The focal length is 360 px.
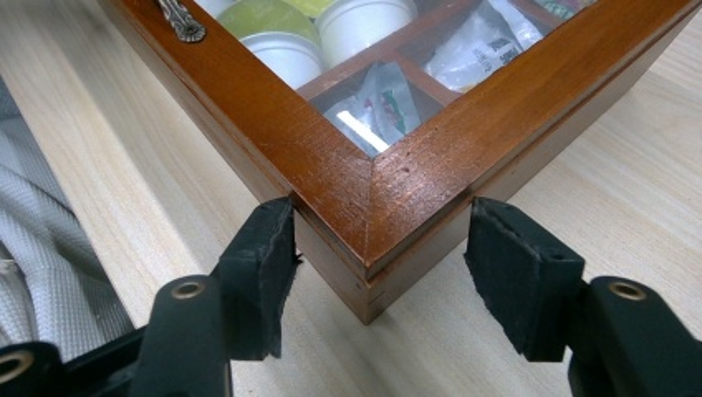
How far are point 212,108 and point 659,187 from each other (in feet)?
0.629

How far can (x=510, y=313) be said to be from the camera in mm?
78

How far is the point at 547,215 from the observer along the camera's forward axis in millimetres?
157

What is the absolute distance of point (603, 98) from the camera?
0.453ft

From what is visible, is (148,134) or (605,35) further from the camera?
(148,134)

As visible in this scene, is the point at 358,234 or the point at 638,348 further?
the point at 358,234

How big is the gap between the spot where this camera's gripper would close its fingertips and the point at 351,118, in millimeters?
35

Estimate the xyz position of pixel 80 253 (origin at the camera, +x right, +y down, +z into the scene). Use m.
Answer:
(-0.163, 0.034, 0.216)

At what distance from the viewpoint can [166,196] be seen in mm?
166

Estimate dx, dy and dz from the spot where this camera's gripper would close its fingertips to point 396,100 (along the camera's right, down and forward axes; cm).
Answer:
(0.7, -4.0, 1.2)

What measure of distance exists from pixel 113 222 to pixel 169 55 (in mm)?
83

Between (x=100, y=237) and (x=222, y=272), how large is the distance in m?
0.125

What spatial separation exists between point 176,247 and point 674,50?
29.0 cm

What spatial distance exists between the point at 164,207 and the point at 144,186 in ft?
0.057

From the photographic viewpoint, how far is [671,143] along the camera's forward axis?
17.6 centimetres

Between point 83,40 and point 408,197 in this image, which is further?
point 83,40

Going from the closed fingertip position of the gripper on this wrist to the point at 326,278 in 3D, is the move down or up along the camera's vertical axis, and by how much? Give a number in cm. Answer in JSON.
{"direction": "down", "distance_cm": 2.4}

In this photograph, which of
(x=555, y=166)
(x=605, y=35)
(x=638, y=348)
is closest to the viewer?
(x=638, y=348)

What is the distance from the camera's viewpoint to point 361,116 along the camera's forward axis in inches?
4.77

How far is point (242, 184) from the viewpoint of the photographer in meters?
0.167

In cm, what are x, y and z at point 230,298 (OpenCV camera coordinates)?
(-2.2, 1.9, 6.7)

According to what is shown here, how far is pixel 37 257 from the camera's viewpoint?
7.06 inches

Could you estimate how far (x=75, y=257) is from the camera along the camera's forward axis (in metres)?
0.214

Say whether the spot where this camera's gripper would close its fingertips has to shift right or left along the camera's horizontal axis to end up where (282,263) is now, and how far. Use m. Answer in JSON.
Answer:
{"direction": "left", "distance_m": 0.024}

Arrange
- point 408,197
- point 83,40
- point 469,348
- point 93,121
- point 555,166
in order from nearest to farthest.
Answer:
point 408,197
point 469,348
point 555,166
point 93,121
point 83,40

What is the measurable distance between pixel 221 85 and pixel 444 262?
0.346 ft

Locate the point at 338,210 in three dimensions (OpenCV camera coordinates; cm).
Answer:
(-0.3, 0.3, 7.7)
